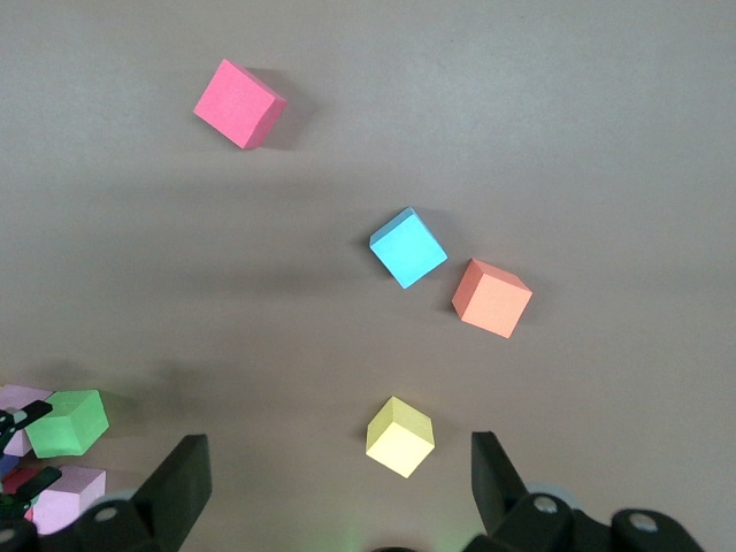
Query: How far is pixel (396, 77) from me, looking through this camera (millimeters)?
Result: Approximately 474 millimeters
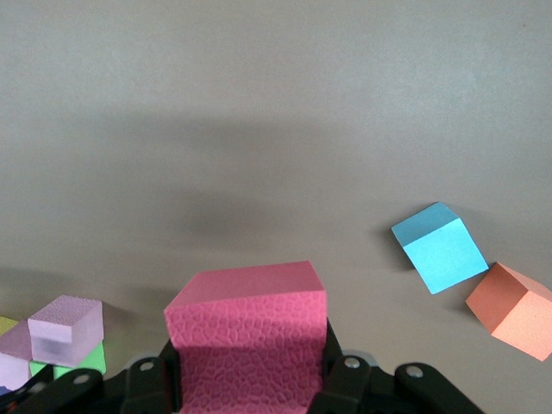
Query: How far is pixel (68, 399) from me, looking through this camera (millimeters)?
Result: Approximately 95 millimeters
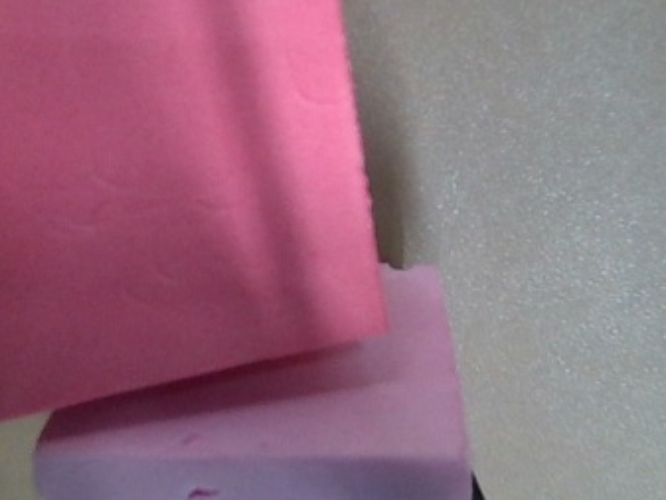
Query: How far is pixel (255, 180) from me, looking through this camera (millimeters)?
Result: Approximately 104 millimeters
